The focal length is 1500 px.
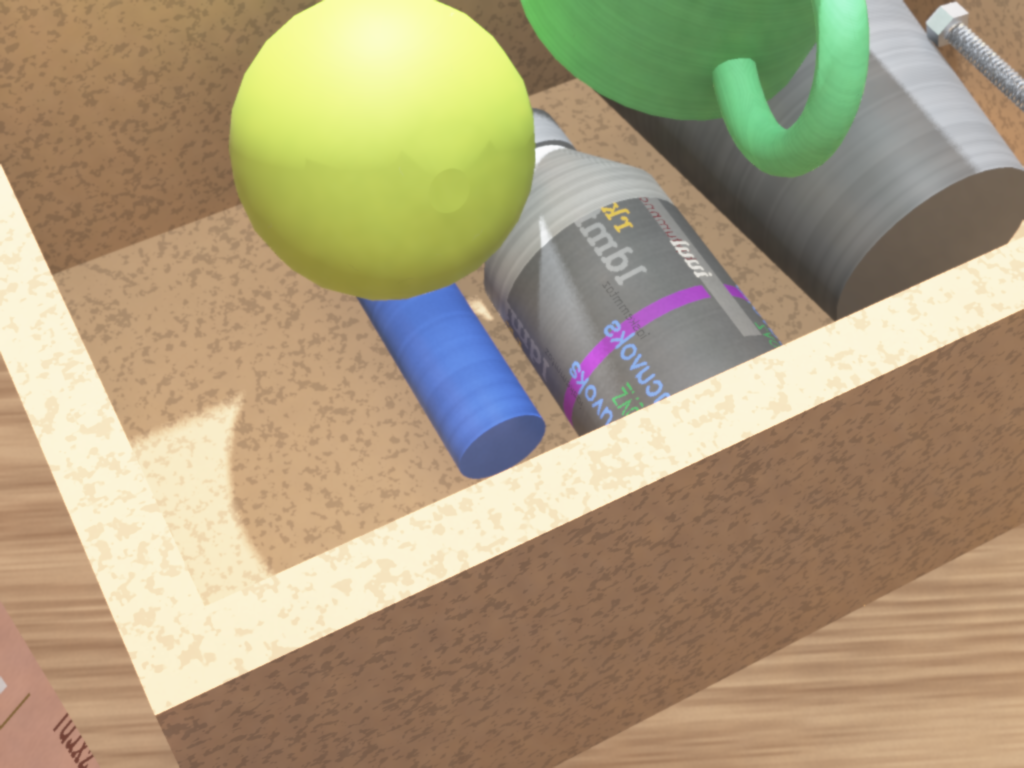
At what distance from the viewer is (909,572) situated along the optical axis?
0.366 metres

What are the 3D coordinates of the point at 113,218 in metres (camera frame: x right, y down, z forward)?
(-0.109, -0.045, 0.412)

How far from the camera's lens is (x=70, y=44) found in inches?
14.17

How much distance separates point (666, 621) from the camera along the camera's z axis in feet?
1.001

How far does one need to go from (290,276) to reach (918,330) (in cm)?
20.3

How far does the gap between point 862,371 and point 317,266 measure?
13.7 centimetres

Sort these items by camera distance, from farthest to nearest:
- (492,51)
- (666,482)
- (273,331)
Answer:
1. (273,331)
2. (492,51)
3. (666,482)

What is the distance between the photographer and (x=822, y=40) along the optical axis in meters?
0.285

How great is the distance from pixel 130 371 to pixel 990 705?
233 millimetres

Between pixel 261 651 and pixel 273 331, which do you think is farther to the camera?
pixel 273 331

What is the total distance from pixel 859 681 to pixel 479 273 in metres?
0.151

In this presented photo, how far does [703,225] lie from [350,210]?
13.6 centimetres

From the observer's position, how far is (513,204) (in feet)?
1.150

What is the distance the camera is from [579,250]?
0.360 m

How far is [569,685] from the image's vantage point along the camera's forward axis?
306 millimetres

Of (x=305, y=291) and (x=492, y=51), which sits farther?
(x=305, y=291)

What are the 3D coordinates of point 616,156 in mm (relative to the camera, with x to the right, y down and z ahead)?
(31, -68, 446)

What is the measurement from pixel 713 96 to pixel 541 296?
2.48 inches

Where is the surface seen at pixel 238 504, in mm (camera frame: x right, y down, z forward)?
(-69, 30, 377)

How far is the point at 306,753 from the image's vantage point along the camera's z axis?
26.5 cm

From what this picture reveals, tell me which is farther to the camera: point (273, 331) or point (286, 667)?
point (273, 331)

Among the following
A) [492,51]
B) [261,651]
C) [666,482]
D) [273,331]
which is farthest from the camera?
[273,331]

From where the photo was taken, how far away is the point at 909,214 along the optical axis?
350mm
